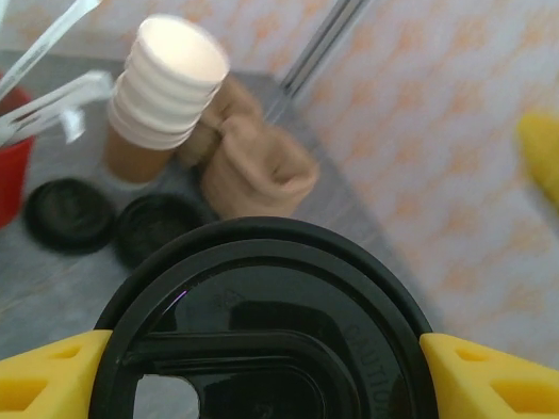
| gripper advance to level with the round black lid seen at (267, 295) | 0.2 inches. |
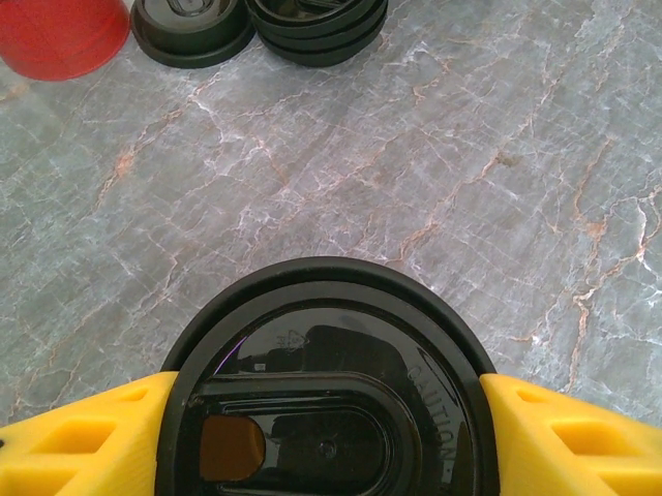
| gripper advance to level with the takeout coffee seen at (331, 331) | 0.3 inches. |
